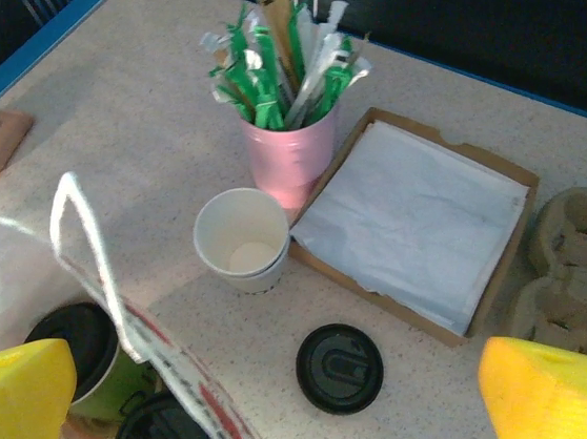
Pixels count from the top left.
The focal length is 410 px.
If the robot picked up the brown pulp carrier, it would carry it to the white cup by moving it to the left in the frame.
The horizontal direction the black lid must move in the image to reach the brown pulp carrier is right.
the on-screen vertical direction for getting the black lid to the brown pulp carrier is up
